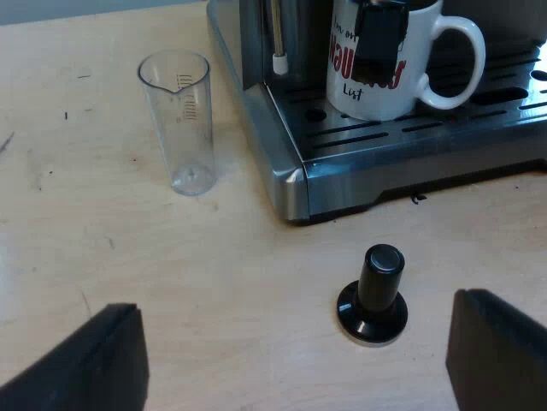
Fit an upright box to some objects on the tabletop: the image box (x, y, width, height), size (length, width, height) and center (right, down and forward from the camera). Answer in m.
1. black coffee tamper: [337, 245, 71, 102]; [0.047, 0.038, 0.067]; [0.068, 0.060, 0.341] m

